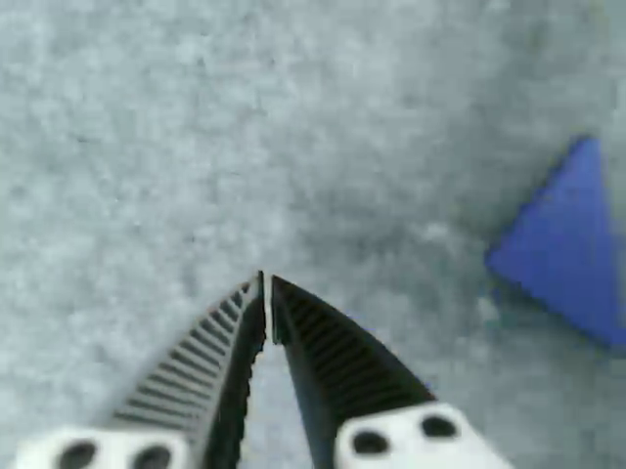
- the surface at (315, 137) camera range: 14 cm
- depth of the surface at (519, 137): 13 cm
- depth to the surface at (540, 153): 13 cm
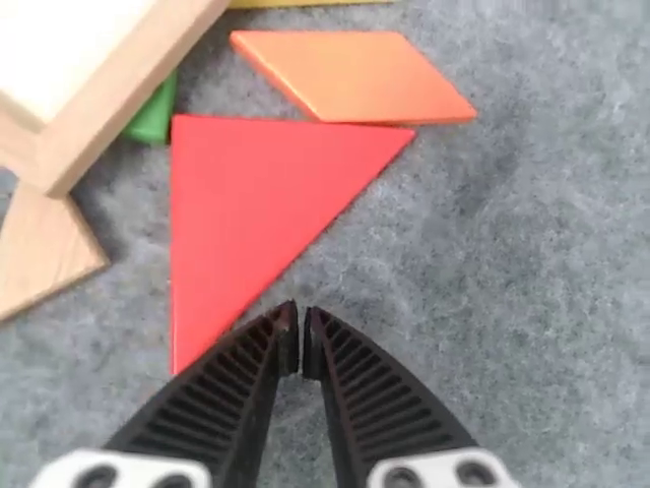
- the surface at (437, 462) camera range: 7 cm
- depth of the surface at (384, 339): 14 cm
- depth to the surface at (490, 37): 15 cm
